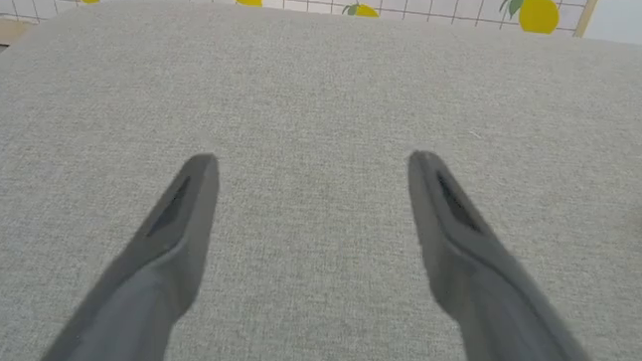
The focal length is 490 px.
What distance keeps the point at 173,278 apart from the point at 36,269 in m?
0.172

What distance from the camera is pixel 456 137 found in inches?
11.83

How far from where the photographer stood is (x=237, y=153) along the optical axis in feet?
0.908

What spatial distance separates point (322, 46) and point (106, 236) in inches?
9.18

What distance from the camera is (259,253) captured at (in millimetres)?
231

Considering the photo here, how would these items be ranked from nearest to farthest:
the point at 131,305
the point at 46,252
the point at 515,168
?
the point at 131,305
the point at 46,252
the point at 515,168

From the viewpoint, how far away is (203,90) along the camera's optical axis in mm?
325

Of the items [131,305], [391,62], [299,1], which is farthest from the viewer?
[299,1]

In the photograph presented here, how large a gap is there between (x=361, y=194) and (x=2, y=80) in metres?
0.280

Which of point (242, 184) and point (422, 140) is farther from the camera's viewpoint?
point (422, 140)

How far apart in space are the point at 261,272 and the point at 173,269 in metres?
0.143

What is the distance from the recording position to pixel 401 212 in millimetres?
253

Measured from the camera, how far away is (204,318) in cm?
20.7

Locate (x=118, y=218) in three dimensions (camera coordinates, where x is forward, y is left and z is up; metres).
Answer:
(0.240, 0.101, -0.019)

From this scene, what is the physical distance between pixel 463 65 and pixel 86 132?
0.914 ft

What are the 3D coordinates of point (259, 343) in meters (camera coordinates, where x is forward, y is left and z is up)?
(0.202, 0.025, -0.066)

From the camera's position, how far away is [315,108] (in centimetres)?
31.4

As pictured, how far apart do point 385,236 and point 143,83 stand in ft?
0.664

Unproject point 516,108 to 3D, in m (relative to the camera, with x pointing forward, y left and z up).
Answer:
(0.332, -0.132, 0.049)

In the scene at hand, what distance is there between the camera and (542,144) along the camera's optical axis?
30.1 centimetres

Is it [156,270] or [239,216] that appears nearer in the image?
[156,270]

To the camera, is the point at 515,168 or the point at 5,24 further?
the point at 5,24

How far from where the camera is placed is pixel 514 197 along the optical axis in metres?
0.266
